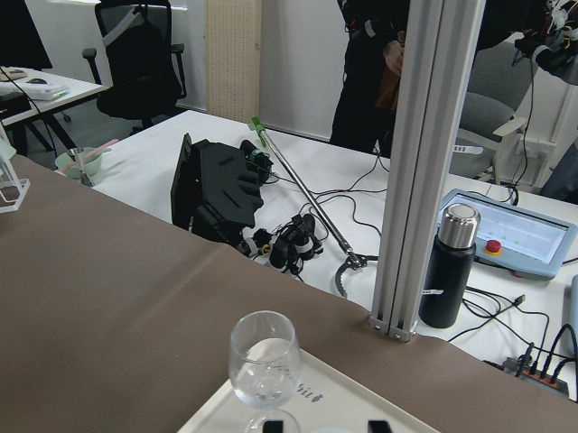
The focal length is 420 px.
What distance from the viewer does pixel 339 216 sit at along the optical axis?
1.088 metres

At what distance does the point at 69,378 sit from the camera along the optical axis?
603mm

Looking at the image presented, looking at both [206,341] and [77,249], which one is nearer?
[206,341]

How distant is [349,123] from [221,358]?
112.6cm

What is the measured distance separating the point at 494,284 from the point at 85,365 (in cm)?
77.0

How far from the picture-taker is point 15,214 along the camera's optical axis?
0.953 meters

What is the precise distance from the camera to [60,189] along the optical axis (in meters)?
1.037

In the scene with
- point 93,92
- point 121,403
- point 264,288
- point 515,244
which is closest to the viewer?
point 121,403

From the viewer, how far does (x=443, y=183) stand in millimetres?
478

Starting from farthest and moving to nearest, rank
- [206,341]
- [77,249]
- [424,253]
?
[77,249]
[206,341]
[424,253]

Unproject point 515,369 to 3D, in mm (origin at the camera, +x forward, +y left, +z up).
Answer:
(675, -365, -250)

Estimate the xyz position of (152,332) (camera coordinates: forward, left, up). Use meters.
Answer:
(0.665, 0.219, -0.187)

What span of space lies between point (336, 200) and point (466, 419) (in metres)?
0.694

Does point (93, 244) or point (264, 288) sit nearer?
point (264, 288)

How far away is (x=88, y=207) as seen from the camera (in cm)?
96.4

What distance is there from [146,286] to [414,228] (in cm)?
48.5

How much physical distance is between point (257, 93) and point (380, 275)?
7.922 feet

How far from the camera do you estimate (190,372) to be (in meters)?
0.604

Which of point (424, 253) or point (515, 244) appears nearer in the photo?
point (424, 253)

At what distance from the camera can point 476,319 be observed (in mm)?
790

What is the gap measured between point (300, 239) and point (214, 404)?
37.5cm

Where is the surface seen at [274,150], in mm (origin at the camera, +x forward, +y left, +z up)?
(1252, 48, 195)

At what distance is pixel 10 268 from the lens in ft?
2.632
